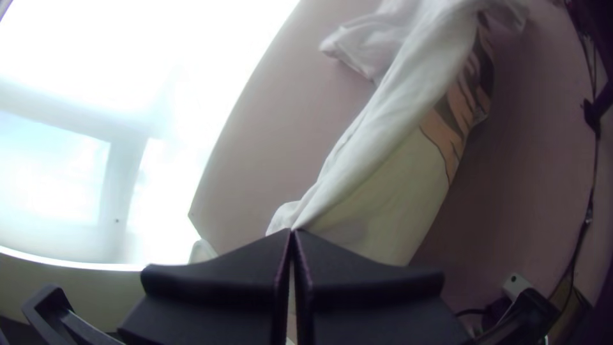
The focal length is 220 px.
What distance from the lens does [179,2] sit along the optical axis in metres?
0.394

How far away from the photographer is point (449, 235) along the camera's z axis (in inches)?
8.48

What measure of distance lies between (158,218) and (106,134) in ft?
1.217

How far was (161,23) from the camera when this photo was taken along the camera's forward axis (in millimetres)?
401

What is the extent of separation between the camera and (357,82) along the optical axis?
33.3 centimetres

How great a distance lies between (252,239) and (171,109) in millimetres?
448

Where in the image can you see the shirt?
(382, 128)

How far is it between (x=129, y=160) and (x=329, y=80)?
593 mm

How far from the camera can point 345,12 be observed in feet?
1.224

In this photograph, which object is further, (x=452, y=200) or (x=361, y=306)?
(x=452, y=200)

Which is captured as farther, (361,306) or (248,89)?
(248,89)

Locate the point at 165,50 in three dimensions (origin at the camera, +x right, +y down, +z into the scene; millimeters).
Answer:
(-340, -343, 454)

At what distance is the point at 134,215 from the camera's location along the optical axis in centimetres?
61.8

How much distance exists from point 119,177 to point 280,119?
0.532 m

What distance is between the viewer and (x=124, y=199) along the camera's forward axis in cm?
56.9

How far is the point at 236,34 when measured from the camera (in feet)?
1.822

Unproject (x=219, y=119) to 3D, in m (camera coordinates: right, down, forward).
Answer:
(-0.235, -0.187, 0.681)

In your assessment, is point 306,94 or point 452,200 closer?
point 452,200
